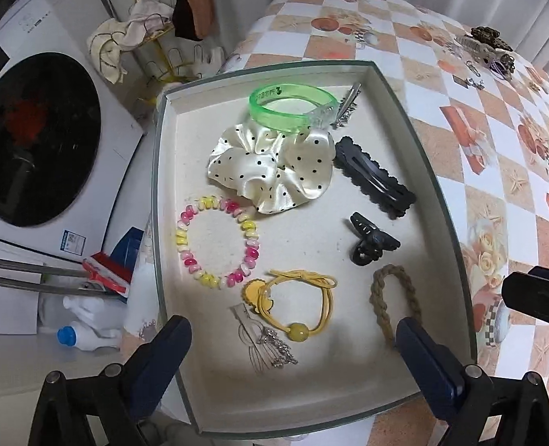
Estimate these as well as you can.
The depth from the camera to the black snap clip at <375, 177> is 7.4 in.
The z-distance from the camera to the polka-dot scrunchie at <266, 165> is 6.2 in.
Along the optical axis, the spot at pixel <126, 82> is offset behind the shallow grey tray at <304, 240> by 28.6 in.
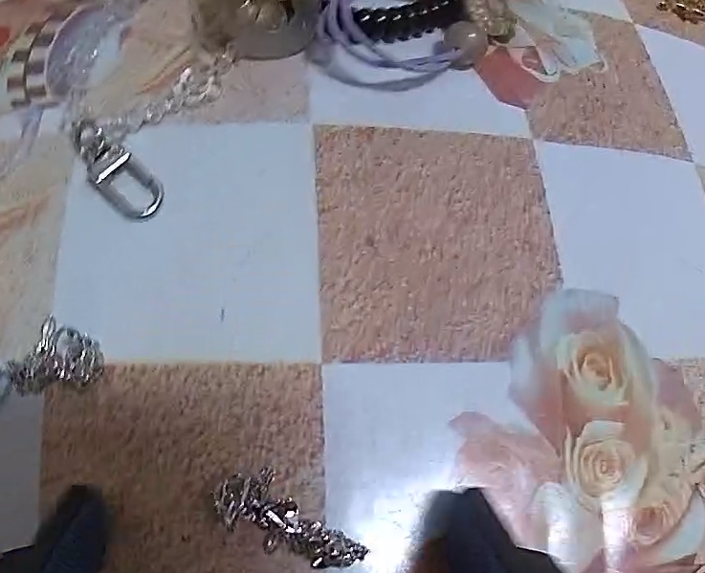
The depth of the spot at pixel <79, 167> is 5.6 in.
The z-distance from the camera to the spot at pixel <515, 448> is 5.1 in.
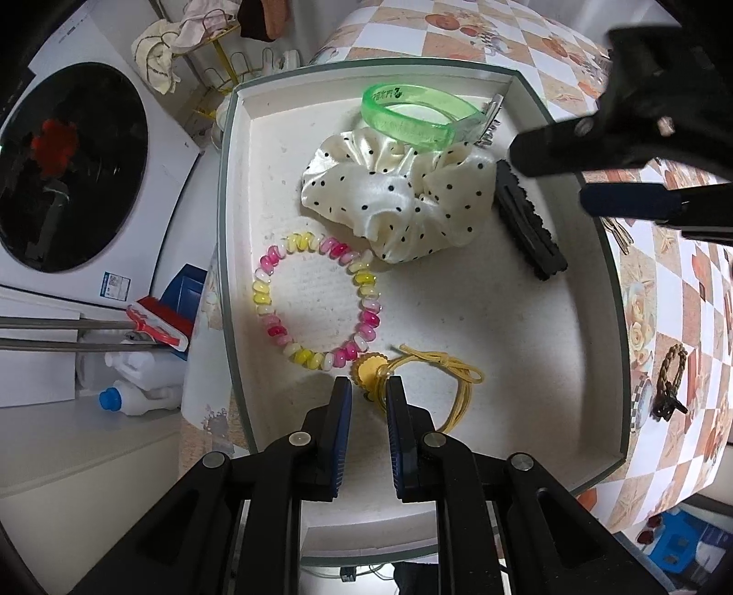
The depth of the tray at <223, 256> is 4.6 in.
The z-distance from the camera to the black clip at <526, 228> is 5.7 in.
